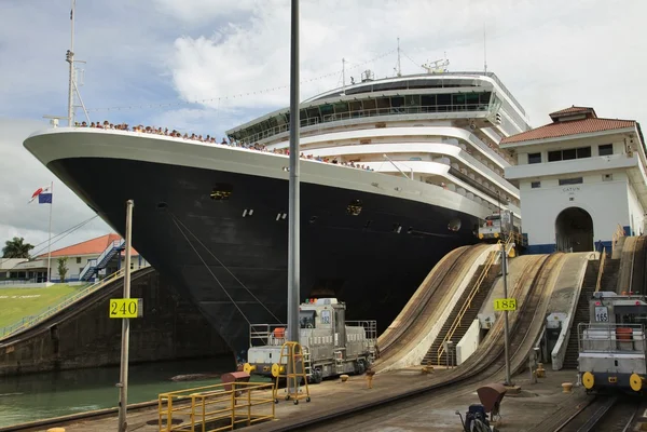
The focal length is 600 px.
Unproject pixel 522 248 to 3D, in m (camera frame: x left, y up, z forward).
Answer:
(-10.67, -1.76, 31.97)

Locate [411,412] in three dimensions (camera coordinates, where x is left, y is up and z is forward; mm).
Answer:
(-1705, -3796, 11562)

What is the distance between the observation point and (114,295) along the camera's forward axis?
29969mm

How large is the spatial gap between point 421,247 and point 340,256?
17.6ft

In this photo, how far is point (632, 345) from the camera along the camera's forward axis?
12.6 m

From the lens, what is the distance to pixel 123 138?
17484 millimetres

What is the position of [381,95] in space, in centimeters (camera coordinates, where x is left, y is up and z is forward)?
(-310, 645, 3198)

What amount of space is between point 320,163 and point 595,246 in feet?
56.6

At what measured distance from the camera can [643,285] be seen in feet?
70.9

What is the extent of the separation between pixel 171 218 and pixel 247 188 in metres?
2.58

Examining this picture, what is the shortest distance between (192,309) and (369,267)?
1372 centimetres

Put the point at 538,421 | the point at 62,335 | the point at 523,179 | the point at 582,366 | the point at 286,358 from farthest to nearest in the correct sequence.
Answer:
the point at 523,179 > the point at 62,335 > the point at 286,358 > the point at 582,366 > the point at 538,421

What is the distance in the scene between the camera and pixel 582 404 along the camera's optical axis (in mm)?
11844

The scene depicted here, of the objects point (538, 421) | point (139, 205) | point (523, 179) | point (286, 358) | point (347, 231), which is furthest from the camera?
point (523, 179)

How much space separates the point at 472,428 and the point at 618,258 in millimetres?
19122

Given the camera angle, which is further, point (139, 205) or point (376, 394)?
point (139, 205)

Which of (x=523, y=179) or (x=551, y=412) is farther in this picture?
(x=523, y=179)

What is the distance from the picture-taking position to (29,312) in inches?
1248

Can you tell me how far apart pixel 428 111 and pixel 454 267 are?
10.6m

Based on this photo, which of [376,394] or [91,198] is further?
[91,198]

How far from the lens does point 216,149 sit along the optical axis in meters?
18.6

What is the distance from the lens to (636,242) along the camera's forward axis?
86.5 ft

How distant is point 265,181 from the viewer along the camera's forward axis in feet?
64.2
